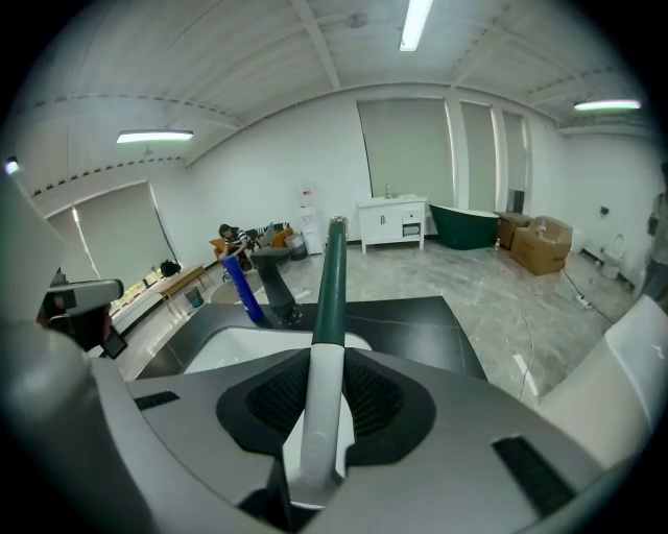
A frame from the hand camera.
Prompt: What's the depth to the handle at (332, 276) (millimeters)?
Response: Its depth is about 119 mm.

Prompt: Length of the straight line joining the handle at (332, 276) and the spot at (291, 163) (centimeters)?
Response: The distance is about 303.5 cm.

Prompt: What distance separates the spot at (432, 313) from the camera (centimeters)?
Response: About 30.8 cm from the camera.

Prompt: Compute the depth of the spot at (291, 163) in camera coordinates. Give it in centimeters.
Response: It's about 239.4 cm away.

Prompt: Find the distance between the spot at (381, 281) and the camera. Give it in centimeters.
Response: 176.1 cm or so.

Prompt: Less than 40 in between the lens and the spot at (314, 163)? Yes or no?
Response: no

